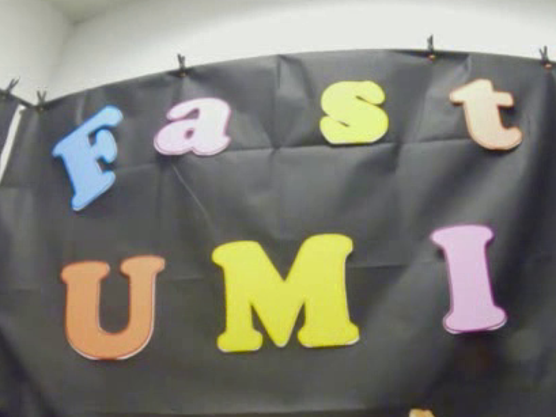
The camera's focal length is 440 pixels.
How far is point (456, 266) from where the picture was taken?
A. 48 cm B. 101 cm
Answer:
B. 101 cm
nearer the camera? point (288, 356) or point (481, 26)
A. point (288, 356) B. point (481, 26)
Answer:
A. point (288, 356)
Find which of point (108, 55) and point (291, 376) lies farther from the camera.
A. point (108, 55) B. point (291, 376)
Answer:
A. point (108, 55)
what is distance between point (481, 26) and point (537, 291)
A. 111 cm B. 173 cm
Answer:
A. 111 cm
